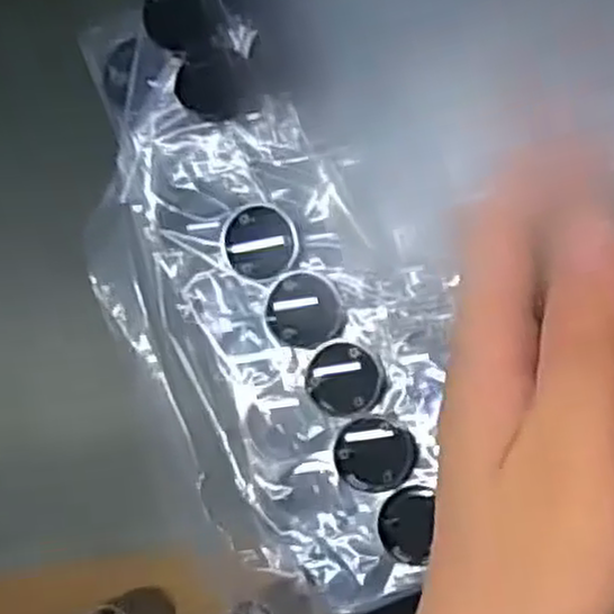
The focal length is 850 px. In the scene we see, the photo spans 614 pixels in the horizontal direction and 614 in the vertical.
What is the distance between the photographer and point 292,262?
1.102 feet

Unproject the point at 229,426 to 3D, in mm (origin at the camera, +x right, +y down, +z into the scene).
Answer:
(-30, 49, 345)

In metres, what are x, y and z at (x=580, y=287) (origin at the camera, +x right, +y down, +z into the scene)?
(0.067, -0.005, 0.200)

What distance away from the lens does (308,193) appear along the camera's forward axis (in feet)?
1.11

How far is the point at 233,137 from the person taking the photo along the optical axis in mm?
345

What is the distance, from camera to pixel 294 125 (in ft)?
1.13

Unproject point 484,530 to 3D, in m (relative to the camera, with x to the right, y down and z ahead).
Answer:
(0.045, 0.057, 0.207)

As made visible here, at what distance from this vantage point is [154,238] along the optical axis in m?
0.35

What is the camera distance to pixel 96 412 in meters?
0.45

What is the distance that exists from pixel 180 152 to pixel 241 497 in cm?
13.9

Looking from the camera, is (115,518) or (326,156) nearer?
(326,156)

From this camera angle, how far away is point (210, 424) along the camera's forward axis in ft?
1.11

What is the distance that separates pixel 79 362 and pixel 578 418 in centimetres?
31.0

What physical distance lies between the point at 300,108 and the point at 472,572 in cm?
20.6

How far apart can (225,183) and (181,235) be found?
2.8 cm

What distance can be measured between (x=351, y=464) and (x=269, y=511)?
0.129 ft

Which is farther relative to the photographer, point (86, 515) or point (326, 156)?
point (86, 515)

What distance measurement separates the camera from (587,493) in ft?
0.64

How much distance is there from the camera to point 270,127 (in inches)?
13.51

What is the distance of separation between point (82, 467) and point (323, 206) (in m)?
0.20
